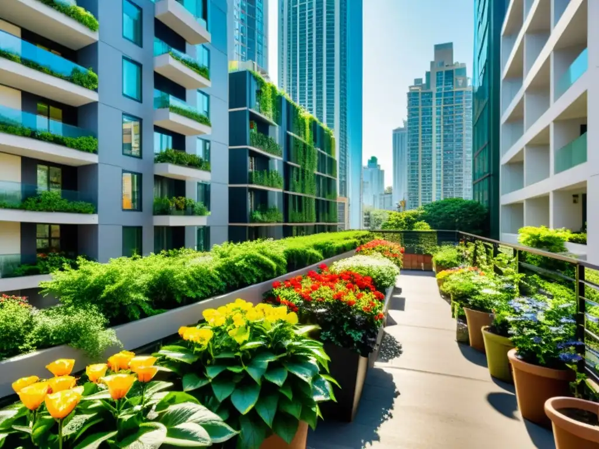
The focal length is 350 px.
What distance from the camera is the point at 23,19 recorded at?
12211mm

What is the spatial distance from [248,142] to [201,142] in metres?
4.09

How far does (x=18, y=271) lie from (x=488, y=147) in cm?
3002

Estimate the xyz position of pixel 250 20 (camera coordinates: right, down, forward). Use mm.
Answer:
(-10738, -44819, 76812)

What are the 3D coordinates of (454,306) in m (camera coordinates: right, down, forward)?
(3.11, 1.64, 7.03)

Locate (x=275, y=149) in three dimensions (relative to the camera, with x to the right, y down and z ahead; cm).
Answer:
(-179, -562, 2633)

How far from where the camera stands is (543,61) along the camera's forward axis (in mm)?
14977

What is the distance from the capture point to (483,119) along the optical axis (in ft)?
99.2

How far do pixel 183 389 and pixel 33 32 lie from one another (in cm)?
1641

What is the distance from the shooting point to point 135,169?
1521 cm

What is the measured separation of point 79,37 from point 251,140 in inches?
455

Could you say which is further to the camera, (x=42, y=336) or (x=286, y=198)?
(x=286, y=198)

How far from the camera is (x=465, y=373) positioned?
4.96 meters

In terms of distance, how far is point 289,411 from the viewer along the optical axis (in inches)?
82.0

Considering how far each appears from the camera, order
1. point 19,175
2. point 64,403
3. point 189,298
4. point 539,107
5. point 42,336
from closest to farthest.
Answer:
point 64,403
point 42,336
point 189,298
point 19,175
point 539,107

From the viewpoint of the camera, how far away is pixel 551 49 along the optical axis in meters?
13.8

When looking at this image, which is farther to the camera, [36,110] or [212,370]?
[36,110]

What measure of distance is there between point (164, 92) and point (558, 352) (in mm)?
17466

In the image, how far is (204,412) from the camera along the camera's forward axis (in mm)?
1682

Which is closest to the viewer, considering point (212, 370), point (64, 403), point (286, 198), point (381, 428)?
point (64, 403)

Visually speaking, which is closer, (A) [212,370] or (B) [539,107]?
(A) [212,370]

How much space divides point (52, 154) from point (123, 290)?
11.9 metres

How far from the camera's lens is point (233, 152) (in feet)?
76.6
